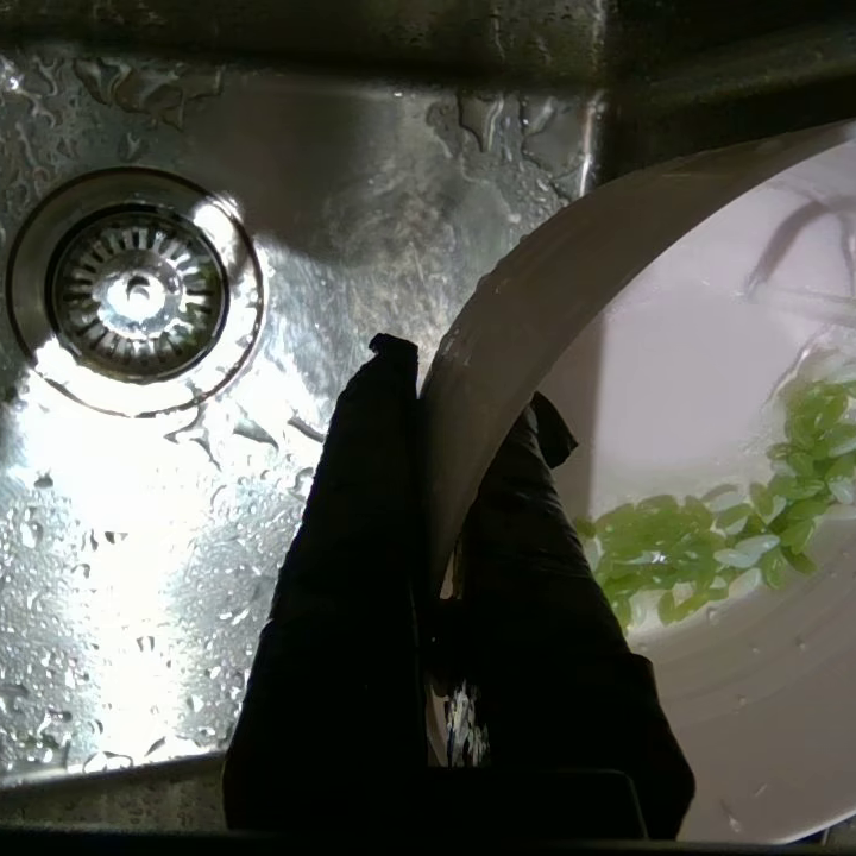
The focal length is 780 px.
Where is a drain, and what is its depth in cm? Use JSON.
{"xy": [134, 287], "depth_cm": 38.3}
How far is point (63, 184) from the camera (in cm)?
36.2
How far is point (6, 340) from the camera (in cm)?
37.3
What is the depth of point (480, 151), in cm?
41.3
